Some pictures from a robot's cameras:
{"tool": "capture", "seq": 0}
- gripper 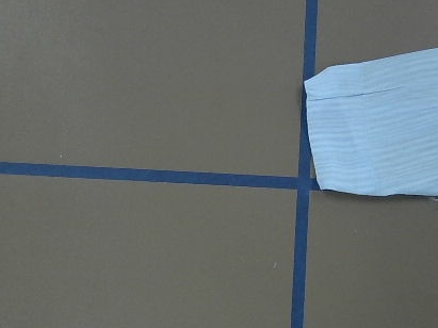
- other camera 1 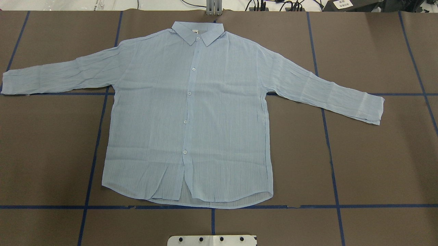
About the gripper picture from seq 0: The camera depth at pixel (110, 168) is 416 mm.
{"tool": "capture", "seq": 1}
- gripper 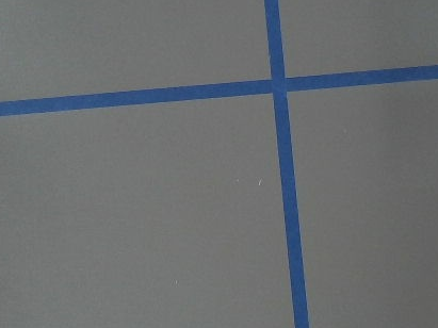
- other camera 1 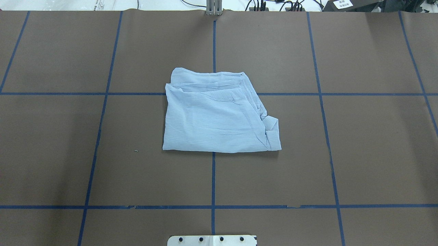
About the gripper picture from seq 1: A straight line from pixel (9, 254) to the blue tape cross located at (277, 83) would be 219 mm long.
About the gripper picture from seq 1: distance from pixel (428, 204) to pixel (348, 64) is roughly 114 mm
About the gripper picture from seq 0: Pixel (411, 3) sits 410 mm from the camera.
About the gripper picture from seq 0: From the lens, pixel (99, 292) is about 404 mm away.
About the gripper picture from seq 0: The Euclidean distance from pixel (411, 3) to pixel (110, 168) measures 286 mm.
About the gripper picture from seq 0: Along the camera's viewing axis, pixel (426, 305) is 374 mm out.
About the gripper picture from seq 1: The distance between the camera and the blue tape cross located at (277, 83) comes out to 349 mm.
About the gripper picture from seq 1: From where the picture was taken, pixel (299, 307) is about 337 mm away.
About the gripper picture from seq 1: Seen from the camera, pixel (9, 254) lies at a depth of 352 mm.
